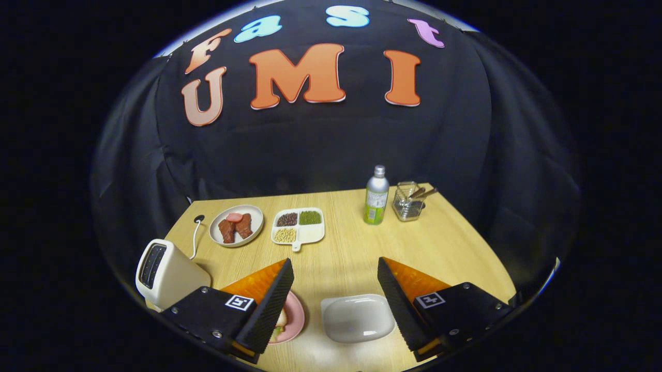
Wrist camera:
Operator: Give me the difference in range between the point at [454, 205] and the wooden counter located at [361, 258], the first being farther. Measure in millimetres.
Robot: around 461 millimeters
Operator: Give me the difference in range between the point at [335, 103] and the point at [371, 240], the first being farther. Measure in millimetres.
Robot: around 104 millimeters
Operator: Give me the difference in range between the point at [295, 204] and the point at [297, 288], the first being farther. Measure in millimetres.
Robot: around 289 millimeters
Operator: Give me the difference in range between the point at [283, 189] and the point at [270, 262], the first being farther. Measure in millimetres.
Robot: around 396 millimeters
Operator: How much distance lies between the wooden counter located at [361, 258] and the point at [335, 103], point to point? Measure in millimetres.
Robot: around 598 millimeters
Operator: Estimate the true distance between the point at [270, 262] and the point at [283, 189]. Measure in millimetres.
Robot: around 460 millimeters
